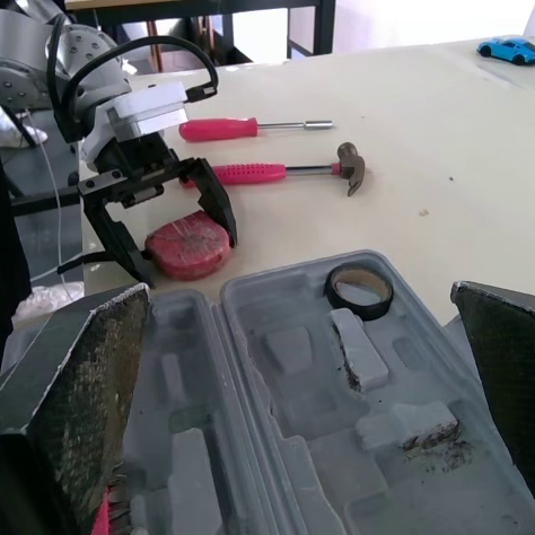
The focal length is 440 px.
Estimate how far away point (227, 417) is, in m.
0.219
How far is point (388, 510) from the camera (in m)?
0.194
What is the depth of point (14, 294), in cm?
84.7
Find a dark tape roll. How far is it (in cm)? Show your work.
Location: (350, 273)
Edge pixels: (328, 276), (390, 304)
Size in pixels = sqrt((390 - 328)**2 + (304 - 276)**2) = 68 px
Actual size ~ 4.4 cm
Distance from the camera = focal length * actual size / size in pixels = 440 * 4.4 / 68 = 28.5 cm
